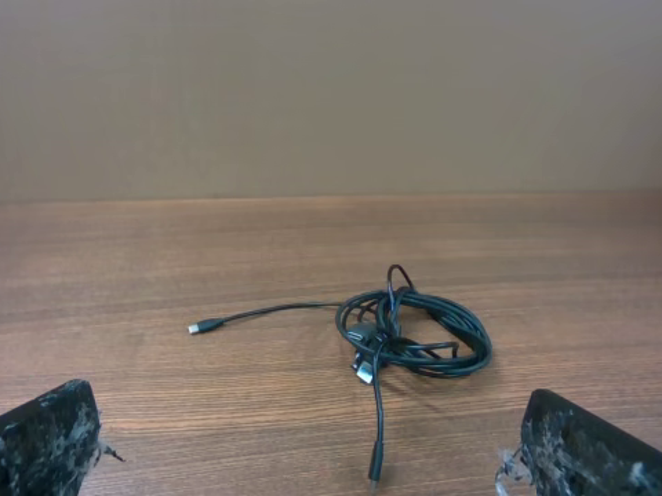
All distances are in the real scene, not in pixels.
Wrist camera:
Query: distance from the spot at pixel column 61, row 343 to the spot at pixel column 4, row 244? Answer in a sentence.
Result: The distance separating the spot at pixel column 61, row 343 and the spot at pixel column 4, row 244 is roughly 21.3 cm.
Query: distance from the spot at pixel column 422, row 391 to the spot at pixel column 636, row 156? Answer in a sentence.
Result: The distance separating the spot at pixel column 422, row 391 and the spot at pixel column 636, row 156 is roughly 58.0 cm.
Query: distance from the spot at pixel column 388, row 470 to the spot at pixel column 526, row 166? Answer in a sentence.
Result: The distance separating the spot at pixel column 388, row 470 and the spot at pixel column 526, row 166 is roughly 52.9 cm.
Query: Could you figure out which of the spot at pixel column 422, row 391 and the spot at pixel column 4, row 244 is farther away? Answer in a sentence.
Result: Between the spot at pixel column 422, row 391 and the spot at pixel column 4, row 244, the one lying at greater depth is the spot at pixel column 4, row 244.
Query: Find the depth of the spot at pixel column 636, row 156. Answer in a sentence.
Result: The camera depth at the spot at pixel column 636, row 156 is 67.8 cm.
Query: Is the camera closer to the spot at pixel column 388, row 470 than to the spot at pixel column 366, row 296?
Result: yes
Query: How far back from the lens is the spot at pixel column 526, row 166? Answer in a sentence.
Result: The spot at pixel column 526, row 166 appears at a camera distance of 66.0 cm.
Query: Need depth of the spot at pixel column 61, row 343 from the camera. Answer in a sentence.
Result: Measured from the camera, the spot at pixel column 61, row 343 is 34.8 cm away.
